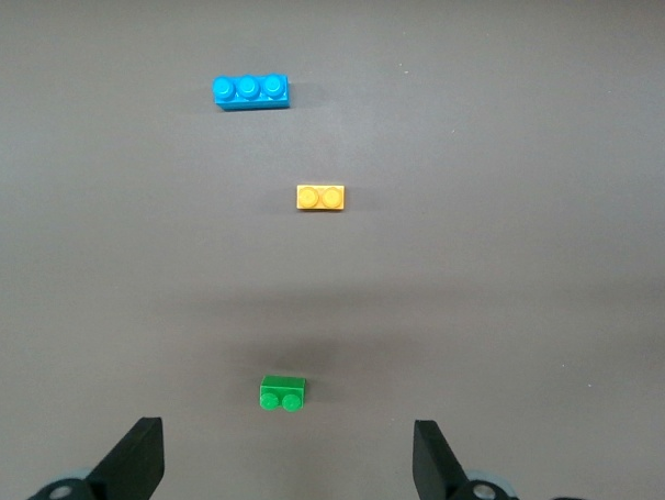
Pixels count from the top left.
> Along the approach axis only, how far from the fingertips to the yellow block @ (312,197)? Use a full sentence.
The approach depth from the fingertips to the yellow block @ (312,197) is about 41 cm.
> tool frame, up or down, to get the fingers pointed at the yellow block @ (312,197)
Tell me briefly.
Move the gripper up.
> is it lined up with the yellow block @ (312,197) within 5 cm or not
nope
